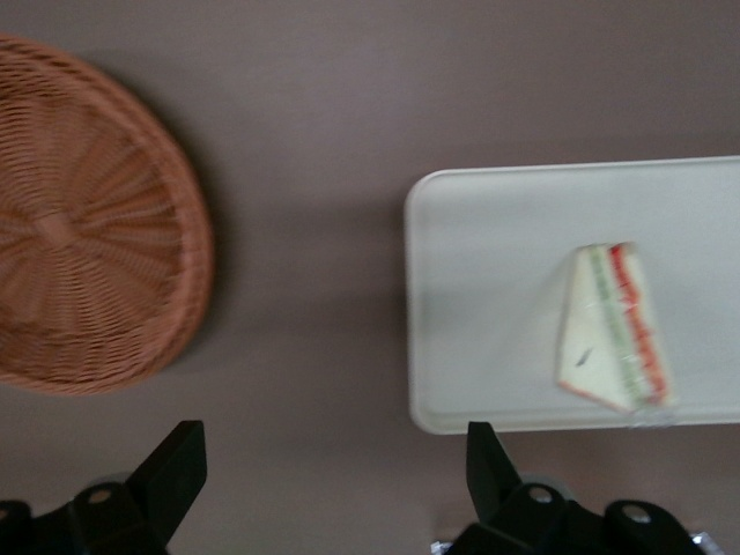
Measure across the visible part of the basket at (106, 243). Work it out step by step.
True size: about 26.1 cm
Edges: (106, 78), (106, 390)
Size in the image = 390 - 78 = 312 px
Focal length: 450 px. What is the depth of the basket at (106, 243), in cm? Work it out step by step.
Depth = focal length * true size / size in the image = 450 * 26.1 / 312 = 37.6 cm
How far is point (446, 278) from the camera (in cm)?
41.8
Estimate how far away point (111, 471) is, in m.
0.50
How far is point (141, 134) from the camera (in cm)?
32.9
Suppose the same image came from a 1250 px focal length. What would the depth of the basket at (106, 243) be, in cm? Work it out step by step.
Depth = focal length * true size / size in the image = 1250 * 26.1 / 312 = 104.6 cm
